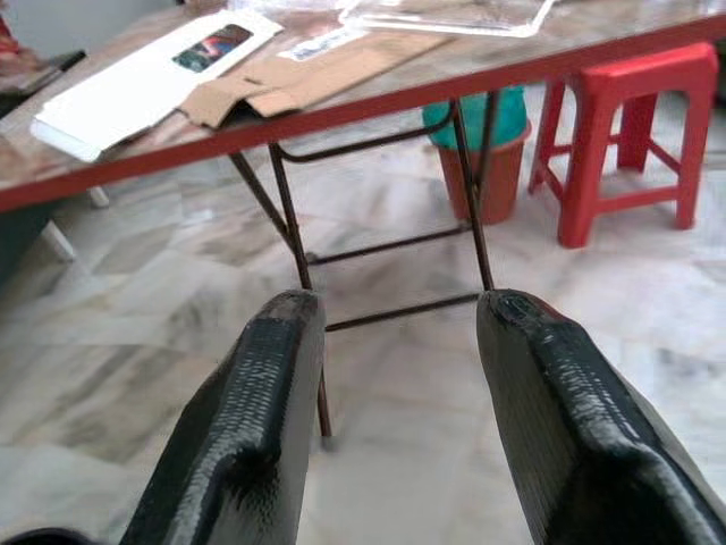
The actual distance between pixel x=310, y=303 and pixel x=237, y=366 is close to 0.025 m.
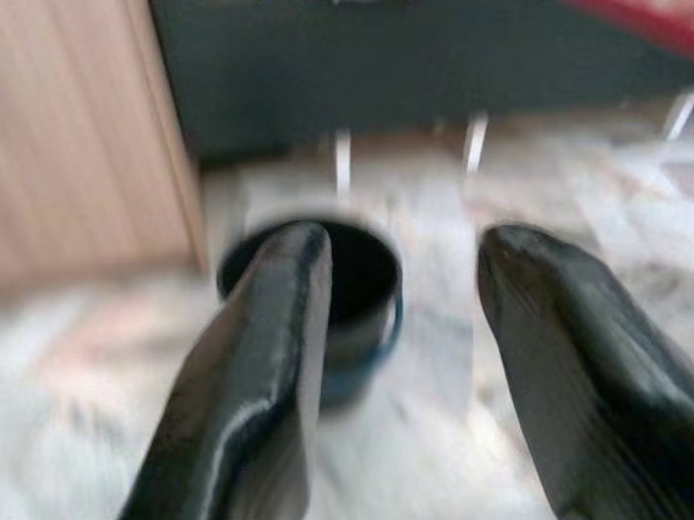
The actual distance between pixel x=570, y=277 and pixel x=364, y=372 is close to 0.736 m.
